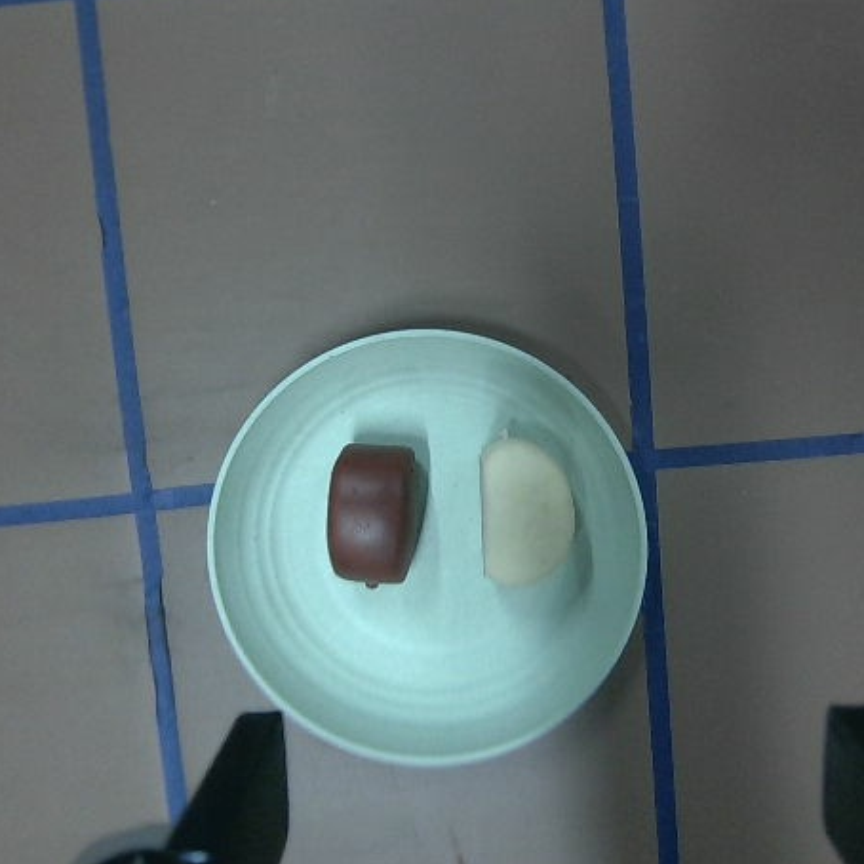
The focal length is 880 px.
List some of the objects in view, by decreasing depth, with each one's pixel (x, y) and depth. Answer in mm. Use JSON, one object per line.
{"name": "light green plate", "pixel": [448, 665], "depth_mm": 431}
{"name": "beige toy food", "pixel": [528, 505], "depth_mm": 389}
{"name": "brown toy food", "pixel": [373, 520], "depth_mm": 385}

